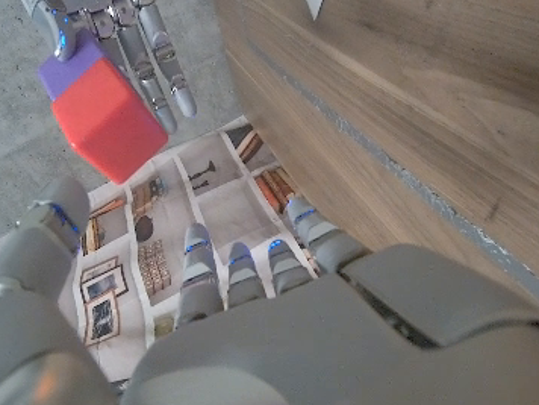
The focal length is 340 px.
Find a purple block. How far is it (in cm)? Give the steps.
Pixel: (61, 73)
Endpoints: (44, 85), (96, 39)
Span in the image = sqrt((96 - 44)^2 + (85 - 39)^2) = 69 px
True span ≈ 3.9 cm
Distance = focal length * true span / span in the image = 340 * 3.9 / 69 = 19.2 cm
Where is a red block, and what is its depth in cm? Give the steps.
Pixel: (111, 128)
Endpoints: (77, 152), (139, 96)
Span in the image = sqrt((139 - 77)^2 + (152 - 96)^2) = 84 px
True span ≈ 4.1 cm
Distance = focal length * true span / span in the image = 340 * 4.1 / 84 = 16.6 cm
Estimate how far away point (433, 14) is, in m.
0.23
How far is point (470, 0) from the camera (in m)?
0.20
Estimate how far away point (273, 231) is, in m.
0.69
